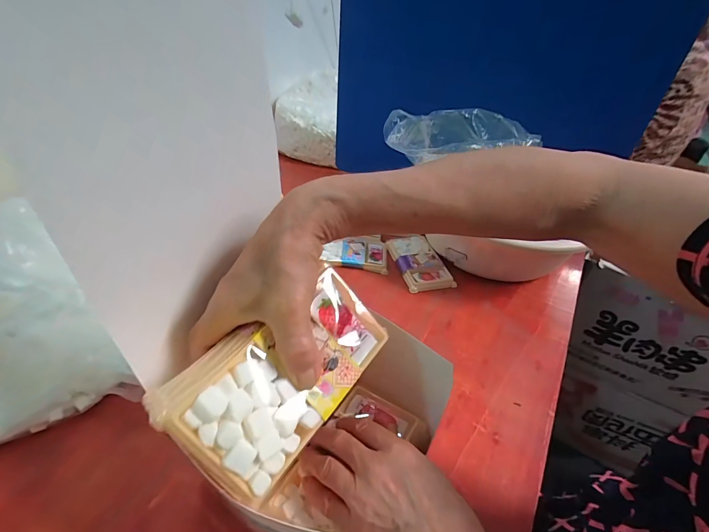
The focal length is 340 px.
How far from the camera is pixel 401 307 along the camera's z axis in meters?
0.51

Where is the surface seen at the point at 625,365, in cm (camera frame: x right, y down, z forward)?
(63.6, 23.4, 80.0)

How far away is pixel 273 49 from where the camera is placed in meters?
1.31

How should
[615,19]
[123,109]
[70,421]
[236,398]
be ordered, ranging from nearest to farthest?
[236,398]
[70,421]
[615,19]
[123,109]

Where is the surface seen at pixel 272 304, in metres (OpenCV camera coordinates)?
(-0.047, 0.022, 0.196)

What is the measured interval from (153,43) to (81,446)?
154.2 cm

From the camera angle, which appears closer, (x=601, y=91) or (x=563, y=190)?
(x=563, y=190)

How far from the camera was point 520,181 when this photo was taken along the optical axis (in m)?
0.22

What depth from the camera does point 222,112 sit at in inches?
61.79

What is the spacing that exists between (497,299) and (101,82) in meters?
1.69

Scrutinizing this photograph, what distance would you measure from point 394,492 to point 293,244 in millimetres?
169

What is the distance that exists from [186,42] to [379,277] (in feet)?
4.61

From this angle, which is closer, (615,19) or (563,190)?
(563,190)

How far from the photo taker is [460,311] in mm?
514

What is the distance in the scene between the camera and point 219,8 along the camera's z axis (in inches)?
47.51

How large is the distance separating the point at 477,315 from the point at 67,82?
1.72 meters

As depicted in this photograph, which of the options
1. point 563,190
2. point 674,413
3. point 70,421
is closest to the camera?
point 563,190

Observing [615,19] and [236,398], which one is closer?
[236,398]

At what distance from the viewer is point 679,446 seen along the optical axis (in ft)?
0.66

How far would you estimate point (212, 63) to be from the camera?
1.39 meters

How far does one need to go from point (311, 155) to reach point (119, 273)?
3.377 ft

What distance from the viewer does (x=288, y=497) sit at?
25.8cm

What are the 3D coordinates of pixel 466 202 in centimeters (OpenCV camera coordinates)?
(7.2, -4.1, 21.9)
